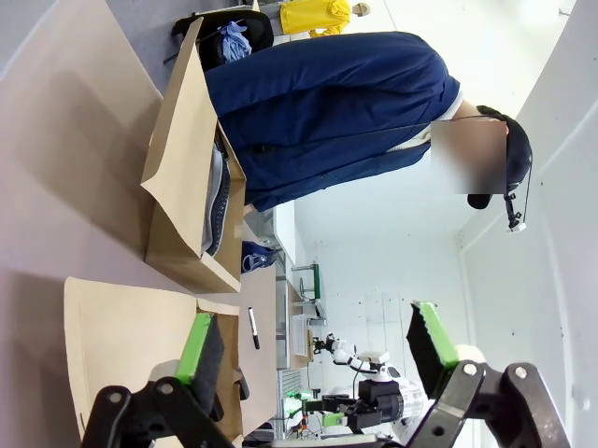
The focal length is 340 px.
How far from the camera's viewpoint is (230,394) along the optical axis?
524mm

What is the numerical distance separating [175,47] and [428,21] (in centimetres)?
201.0

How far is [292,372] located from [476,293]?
249.2cm

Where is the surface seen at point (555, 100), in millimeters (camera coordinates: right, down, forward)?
(2107, -1057, 2065)

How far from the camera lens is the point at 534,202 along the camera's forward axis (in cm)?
251.1

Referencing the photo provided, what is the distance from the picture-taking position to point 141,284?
1.365 feet

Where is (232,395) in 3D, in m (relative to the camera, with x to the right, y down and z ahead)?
(-0.114, 0.285, 0.525)

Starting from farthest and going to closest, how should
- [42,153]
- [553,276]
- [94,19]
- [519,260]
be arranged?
[519,260] > [553,276] > [94,19] > [42,153]

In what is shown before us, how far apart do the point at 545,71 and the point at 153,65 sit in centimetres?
301.3

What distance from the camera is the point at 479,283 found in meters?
3.53

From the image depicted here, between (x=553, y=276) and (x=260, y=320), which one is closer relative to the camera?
(x=260, y=320)

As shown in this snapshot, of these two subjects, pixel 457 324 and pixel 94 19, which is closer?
pixel 94 19

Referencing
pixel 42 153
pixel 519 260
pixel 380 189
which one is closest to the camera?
pixel 42 153

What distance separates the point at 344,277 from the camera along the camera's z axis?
4.01 metres

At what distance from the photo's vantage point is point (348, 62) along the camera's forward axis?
0.58 metres

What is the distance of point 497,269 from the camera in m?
3.17

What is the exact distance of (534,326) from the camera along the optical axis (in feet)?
7.89

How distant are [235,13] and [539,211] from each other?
282.7 centimetres

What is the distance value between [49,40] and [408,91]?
626 millimetres

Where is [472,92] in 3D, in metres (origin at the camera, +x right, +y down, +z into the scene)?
(1.622, -1.274, 2.708)

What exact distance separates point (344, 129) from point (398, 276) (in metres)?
3.49

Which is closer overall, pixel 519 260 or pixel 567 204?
pixel 567 204

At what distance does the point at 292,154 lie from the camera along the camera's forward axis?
76.7 centimetres
